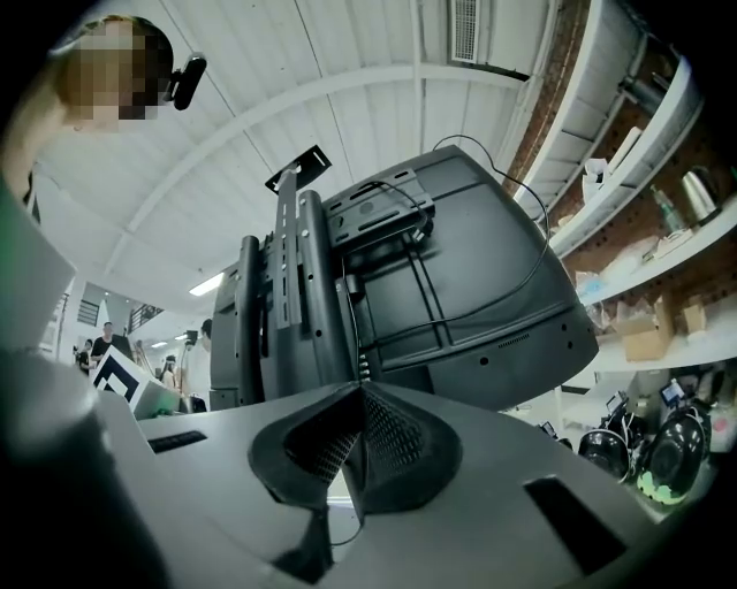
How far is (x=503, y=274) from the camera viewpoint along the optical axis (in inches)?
10.44

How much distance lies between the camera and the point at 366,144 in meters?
1.323

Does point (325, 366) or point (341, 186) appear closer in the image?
point (325, 366)

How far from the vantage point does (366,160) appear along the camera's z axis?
4.878ft

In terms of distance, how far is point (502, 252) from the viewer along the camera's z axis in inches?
10.86

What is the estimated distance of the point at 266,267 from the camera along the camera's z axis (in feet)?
1.357

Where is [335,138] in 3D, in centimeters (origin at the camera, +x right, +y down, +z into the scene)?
(-24.3, -140.2, 121.5)

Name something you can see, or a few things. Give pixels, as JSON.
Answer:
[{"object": "black cable", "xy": [423, 213]}]

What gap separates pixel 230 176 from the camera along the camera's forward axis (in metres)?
1.225

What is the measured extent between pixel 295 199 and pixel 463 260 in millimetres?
454

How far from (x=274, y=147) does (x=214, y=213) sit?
1.036m

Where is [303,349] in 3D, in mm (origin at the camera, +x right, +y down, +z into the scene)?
(-128, 113, 353)

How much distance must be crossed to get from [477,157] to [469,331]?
98.51 inches

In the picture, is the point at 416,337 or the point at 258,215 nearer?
the point at 416,337

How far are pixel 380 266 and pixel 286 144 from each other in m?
1.645

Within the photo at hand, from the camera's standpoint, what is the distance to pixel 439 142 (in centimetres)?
137.9

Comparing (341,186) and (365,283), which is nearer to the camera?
(365,283)

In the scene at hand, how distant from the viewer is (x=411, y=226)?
302 millimetres
